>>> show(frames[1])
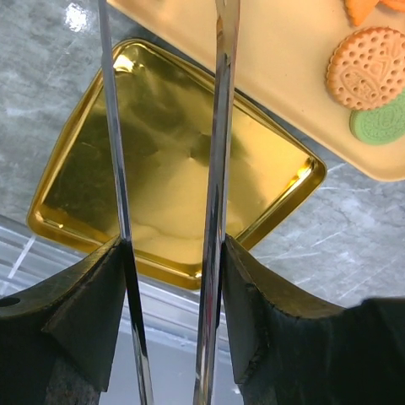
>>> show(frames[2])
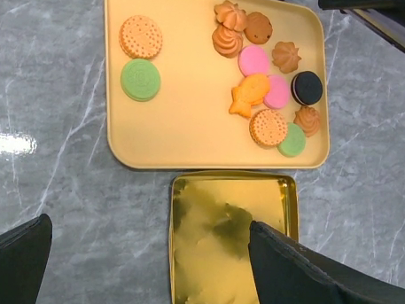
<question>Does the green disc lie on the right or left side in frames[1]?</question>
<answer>Right.</answer>
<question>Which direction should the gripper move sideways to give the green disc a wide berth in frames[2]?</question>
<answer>Right.</answer>
